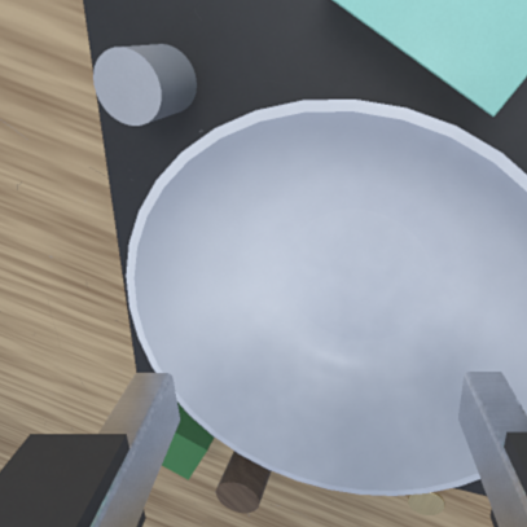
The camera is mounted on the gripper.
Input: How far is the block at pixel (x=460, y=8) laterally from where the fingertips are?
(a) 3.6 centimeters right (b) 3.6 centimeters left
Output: (a)
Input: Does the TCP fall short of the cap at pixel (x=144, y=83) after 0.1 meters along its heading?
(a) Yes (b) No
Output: (b)
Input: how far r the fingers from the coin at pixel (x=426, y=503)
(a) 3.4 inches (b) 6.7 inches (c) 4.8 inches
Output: (b)
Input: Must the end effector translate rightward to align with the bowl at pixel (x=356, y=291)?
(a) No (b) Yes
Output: (b)
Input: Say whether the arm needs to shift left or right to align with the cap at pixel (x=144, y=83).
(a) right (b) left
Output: (b)
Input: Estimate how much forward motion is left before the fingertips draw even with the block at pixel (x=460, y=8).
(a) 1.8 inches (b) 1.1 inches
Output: (b)
